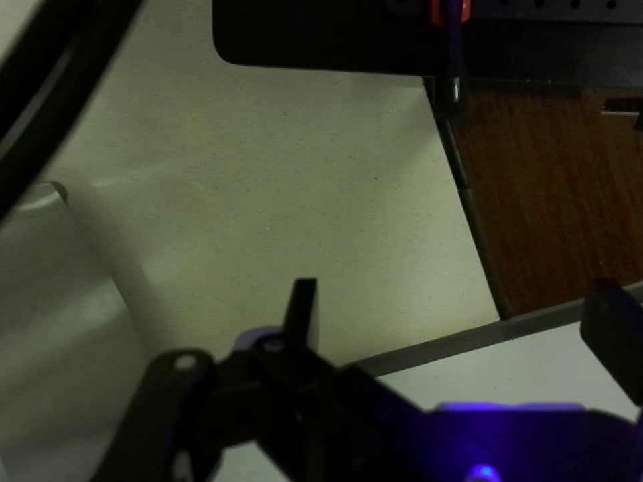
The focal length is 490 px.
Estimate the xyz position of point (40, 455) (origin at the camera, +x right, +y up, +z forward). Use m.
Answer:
(-0.641, -0.493, 1.175)

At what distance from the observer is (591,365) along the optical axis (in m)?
1.078

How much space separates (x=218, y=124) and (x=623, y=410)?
4.015 ft

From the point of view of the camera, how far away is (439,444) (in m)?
0.075

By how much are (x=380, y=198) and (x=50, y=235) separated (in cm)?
92.3

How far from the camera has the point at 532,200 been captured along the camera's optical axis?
1.373 metres

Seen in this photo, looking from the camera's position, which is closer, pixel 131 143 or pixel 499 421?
pixel 499 421

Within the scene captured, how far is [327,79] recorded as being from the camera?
1356 millimetres

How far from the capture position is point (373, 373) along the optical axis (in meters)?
1.413

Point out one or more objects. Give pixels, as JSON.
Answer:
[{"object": "dark table", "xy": [326, 40]}, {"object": "cable", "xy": [27, 136]}]

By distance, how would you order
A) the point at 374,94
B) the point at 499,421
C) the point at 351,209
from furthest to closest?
1. the point at 351,209
2. the point at 374,94
3. the point at 499,421

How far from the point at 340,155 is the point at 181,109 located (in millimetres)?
476

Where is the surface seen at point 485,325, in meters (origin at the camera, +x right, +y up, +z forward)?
(0.488, -0.252, 1.426)

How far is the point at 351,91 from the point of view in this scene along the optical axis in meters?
1.354

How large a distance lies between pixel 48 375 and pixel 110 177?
59.9 centimetres

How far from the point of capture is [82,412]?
132.5 centimetres

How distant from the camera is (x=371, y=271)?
1.475 m

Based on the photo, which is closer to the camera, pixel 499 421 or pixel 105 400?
pixel 499 421
